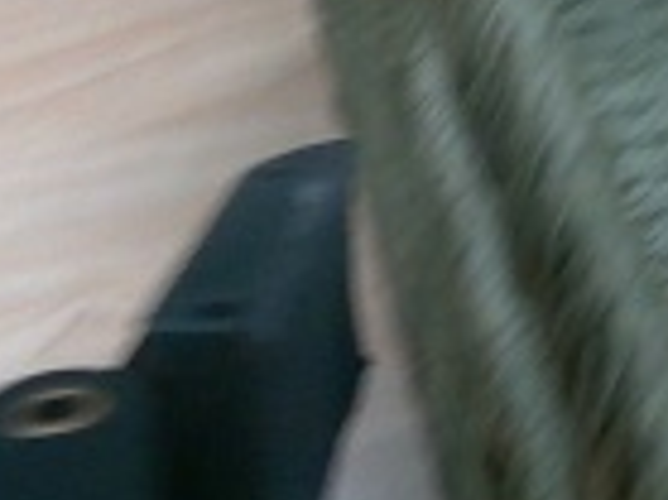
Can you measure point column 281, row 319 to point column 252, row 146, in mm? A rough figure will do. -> about 151 mm
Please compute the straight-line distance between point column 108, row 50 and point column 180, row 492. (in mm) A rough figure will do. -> about 183 mm
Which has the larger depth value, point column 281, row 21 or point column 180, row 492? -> point column 281, row 21
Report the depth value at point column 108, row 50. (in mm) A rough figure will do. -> about 247 mm
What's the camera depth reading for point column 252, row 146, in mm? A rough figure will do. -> about 227 mm
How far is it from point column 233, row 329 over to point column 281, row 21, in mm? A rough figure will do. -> about 184 mm
